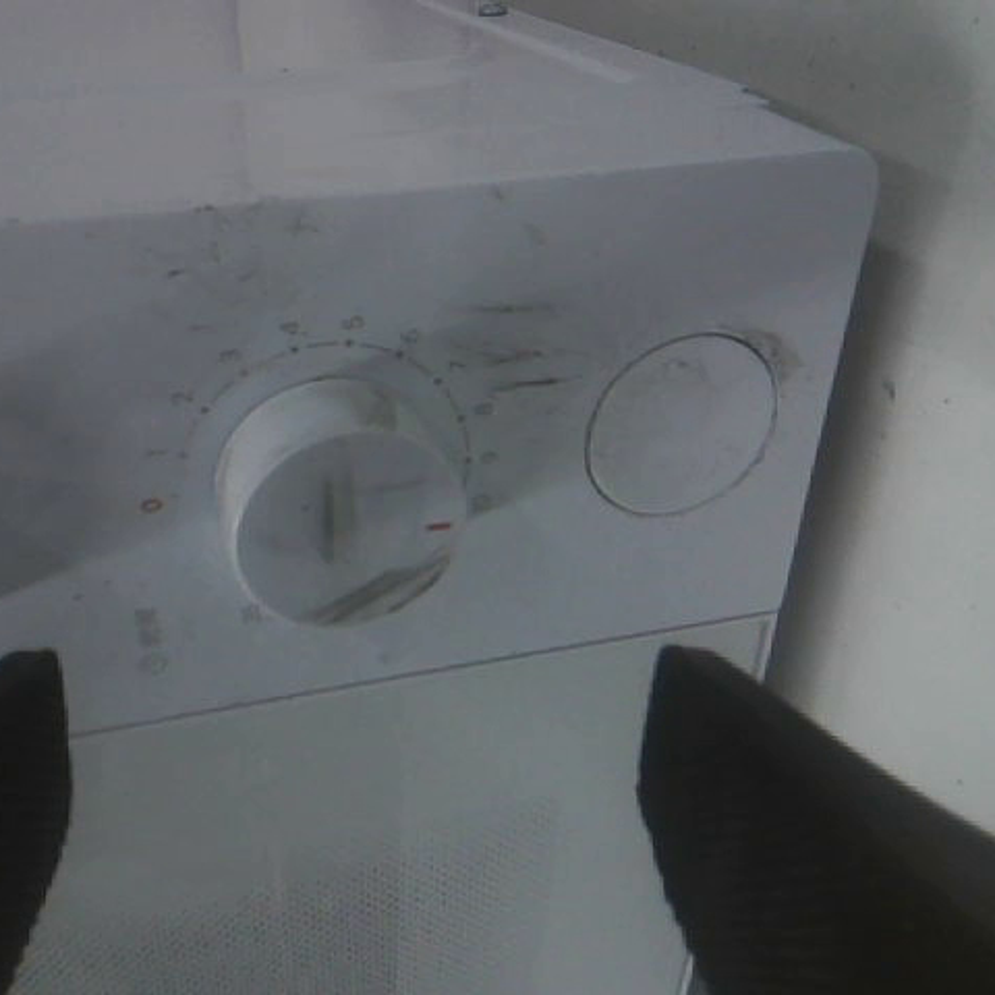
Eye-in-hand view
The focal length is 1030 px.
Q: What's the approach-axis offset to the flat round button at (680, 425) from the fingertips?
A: Approx. 7cm.
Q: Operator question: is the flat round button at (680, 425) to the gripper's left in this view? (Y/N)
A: N.
